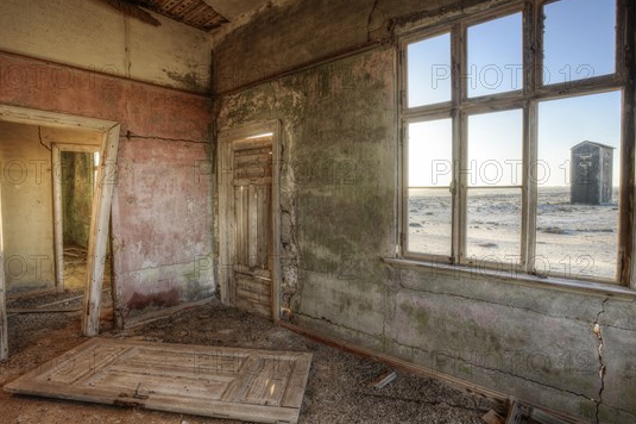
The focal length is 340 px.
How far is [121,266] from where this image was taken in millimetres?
4022

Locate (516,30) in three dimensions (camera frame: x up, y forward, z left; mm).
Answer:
(1349, 2509, -1473)

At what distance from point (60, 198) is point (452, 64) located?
230 inches

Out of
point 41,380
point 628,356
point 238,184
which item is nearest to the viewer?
point 628,356

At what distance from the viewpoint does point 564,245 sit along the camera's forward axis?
7.79ft

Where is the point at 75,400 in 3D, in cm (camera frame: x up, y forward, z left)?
(-144, 257, 186)

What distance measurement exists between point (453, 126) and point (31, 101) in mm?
4065

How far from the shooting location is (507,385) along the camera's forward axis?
8.49 feet

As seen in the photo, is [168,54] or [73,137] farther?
[73,137]

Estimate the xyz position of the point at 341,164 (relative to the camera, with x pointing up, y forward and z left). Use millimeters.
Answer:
(477, 3405, -237)

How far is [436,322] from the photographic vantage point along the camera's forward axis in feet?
9.50

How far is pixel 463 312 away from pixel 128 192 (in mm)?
3843

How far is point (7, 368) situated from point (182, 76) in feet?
12.2

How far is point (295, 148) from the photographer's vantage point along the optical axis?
3804 millimetres

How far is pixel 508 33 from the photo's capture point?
254cm

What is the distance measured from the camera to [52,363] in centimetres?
296

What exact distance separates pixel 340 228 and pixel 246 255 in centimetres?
166

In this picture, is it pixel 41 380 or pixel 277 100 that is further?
pixel 277 100

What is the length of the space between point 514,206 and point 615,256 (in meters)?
0.65

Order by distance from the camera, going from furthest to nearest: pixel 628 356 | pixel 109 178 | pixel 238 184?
1. pixel 238 184
2. pixel 109 178
3. pixel 628 356

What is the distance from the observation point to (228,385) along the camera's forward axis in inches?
107

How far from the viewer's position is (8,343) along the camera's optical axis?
3445 mm

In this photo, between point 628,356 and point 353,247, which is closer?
point 628,356
